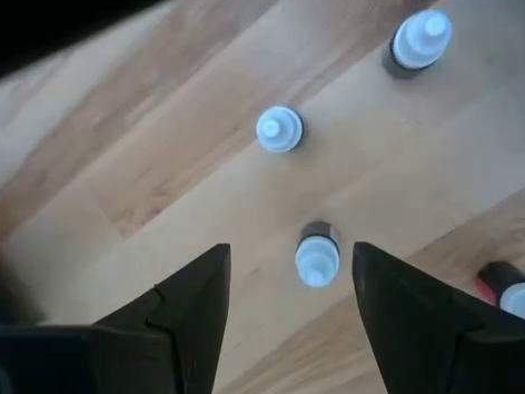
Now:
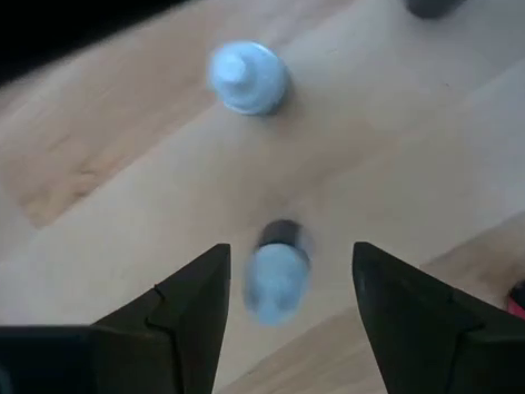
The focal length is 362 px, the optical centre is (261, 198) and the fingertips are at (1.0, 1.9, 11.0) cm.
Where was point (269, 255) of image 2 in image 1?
[311, 244]
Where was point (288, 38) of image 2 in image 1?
[302, 97]
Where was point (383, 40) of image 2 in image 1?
[372, 95]
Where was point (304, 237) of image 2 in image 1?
[332, 232]
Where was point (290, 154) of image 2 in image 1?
[313, 175]
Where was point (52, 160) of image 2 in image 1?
[136, 187]
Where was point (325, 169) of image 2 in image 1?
[339, 185]
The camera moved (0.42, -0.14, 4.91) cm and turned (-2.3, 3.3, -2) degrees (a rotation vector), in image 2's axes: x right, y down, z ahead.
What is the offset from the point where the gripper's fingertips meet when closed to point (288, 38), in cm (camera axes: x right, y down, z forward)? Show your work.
Match in image 1: (302, 97)
Lens distortion: small
Without the rotation = (302, 97) rotated by (2.3, -3.3, 2) degrees = (285, 83)
Disparity in y = 83 - 38 = 45 px
Pixels from centre = 83 - 198 = -115 px
Depth = (focal length × move down - pixels from centre × move ahead) / disparity = (362 × (-0.14) - (-115) × 4.91) / 45 = (-50.68 - (-564.65)) / 45 = 513.97 / 45 = 11.4 cm
Right of the camera = (x - centre x) × depth / focal length = (288 - 261) × 11.4 / 362 = 0.9 cm
Down from the camera = (y - centre y) × depth / focal length = (38 - 198) × 11.4 / 362 = -5.0 cm
Offset = (right, down, depth) - fingertips = (0.9, -5.0, 11.4) - (1.0, 1.9, 11.0) = (-0.1, -6.9, 0.4) cm
Between the fingers? no
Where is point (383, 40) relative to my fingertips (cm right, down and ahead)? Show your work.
Match in image 1: (372, 95)
Lens distortion: small
Without the rotation = (372, 95) rotated by (2.3, -3.3, 2) degrees = (354, 84)
Disparity in y = 84 - 40 = 44 px
Pixels from centre = 84 - 198 = -114 px
Depth = (focal length × move down - pixels from centre × move ahead) / disparity = (362 × (-0.14) - (-114) × 4.91) / 44 = (-50.68 - (-559.74)) / 44 = 509.06 / 44 = 11.6 cm
Right of the camera = (x - centre x) × depth / focal length = (383 - 261) × 11.6 / 362 = 3.9 cm
Down from the camera = (y - centre y) × depth / focal length = (40 - 198) × 11.6 / 362 = -5.1 cm
Offset = (right, down, depth) - fingertips = (3.9, -5.1, 11.6) - (1.0, 1.9, 11.0) = (2.9, -7.0, 0.6) cm
Between the fingers? no
